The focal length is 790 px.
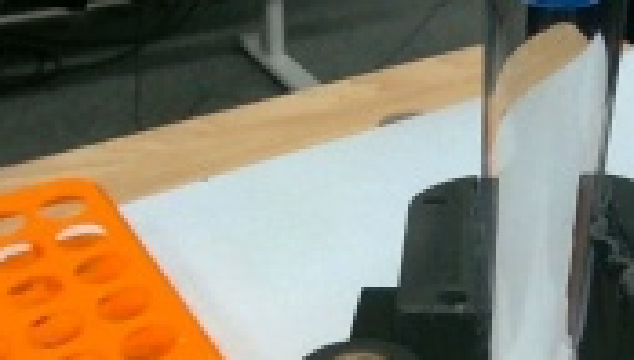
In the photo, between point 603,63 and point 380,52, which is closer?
point 603,63

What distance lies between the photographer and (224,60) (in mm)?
2015

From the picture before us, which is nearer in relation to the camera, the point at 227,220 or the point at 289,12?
the point at 227,220

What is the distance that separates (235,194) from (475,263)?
1.121 ft

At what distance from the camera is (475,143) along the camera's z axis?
46.6 cm

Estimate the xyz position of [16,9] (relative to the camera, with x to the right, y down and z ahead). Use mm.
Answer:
(-726, -420, 2136)

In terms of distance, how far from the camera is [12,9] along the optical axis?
83.63 inches

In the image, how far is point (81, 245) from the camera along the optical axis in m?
0.313

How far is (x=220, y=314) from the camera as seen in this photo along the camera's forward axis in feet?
1.135

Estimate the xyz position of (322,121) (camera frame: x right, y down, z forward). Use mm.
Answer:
(5, -38, 529)

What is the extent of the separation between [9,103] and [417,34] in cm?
100.1

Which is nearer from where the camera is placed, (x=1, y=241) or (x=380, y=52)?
(x=1, y=241)

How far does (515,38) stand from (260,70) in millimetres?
1923

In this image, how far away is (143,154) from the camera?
19.47 inches

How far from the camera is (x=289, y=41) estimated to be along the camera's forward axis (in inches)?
82.87

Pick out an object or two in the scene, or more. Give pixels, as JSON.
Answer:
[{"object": "clear test tube", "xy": [537, 234]}]

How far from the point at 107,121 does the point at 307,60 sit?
1.677 feet

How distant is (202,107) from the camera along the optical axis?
181.6cm
